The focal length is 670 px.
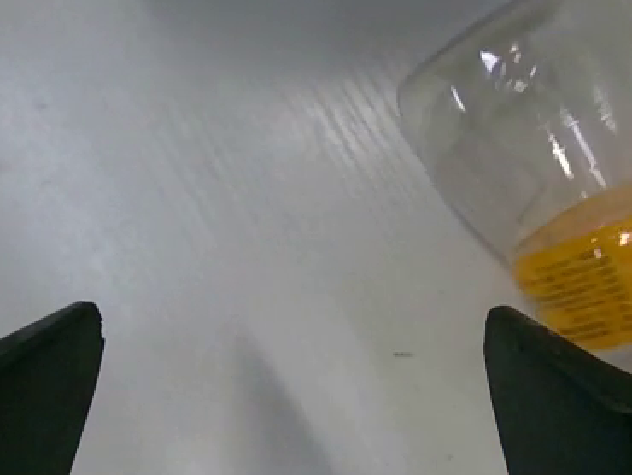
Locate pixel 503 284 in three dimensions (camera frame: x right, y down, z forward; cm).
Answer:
(5.7, 1.4, 20.5)

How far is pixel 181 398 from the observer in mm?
225

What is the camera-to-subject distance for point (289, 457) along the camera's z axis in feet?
0.716

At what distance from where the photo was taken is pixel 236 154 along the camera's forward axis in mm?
219

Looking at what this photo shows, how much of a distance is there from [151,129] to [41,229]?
53 millimetres

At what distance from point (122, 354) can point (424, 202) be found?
114 millimetres

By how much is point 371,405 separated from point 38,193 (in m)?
0.135

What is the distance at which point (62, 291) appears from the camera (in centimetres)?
23.2

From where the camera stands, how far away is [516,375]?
125mm

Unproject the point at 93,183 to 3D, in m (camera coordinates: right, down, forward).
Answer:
(-0.076, -0.018, 0.229)

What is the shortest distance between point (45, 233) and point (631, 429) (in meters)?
0.203

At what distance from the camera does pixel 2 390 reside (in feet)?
0.344

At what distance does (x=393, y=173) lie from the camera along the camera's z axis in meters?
0.210

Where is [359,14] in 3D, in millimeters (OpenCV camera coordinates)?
(14, -70, 210)

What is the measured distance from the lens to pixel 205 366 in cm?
22.3

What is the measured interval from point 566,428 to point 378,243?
0.116 meters

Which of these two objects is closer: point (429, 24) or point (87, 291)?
point (429, 24)

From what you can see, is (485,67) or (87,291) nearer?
(485,67)

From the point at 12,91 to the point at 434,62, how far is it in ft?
0.478

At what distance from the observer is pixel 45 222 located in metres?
0.233
